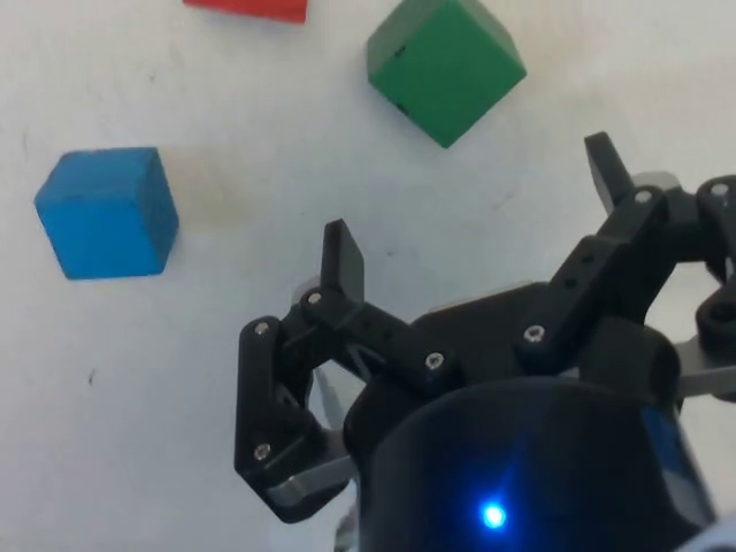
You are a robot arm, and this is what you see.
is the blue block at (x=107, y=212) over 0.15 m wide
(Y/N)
N.

